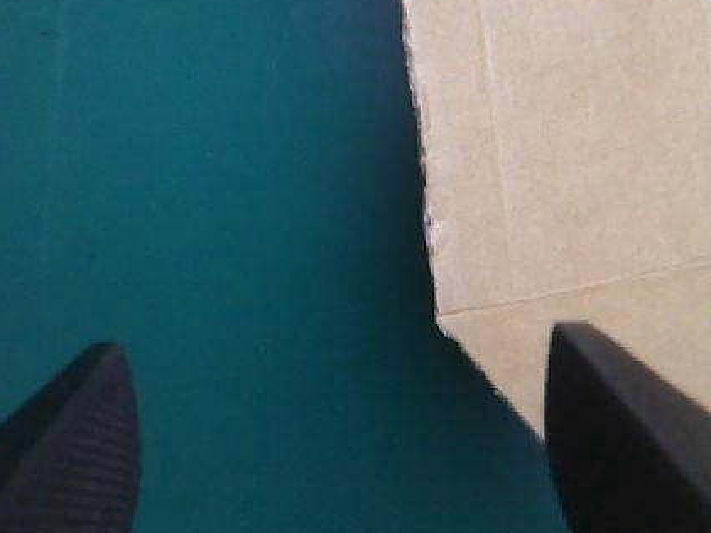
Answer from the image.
Q1. Which is further off, point (573, 275) or point (652, 493)?
A1. Point (573, 275).

Q2. Under 10 centimeters from the camera, point (325, 382)? Write 1 for yes and 0 for no.
A2. 0

Q3. State how much farther from the camera point (414, 107) is than point (127, 471).
A3. The gap is 12.6 centimeters.

Q4. What is the Euclidean distance between point (573, 275) and point (127, 471)?
A4. 15.7 centimeters

Q5. Estimate the distance between the camera and point (200, 174).
A5. Estimated at 26.6 centimeters.

